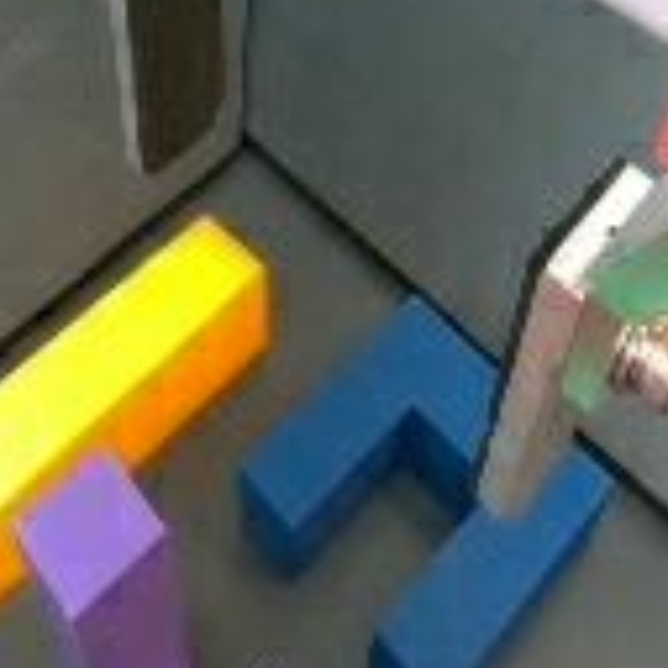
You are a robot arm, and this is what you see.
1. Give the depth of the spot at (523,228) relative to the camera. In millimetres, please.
343 mm
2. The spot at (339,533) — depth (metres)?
0.327 m
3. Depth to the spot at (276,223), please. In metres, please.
0.420 m
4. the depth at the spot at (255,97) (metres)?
0.430 m
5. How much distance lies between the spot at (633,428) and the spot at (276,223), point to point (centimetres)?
18.4 cm
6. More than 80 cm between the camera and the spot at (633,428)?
no
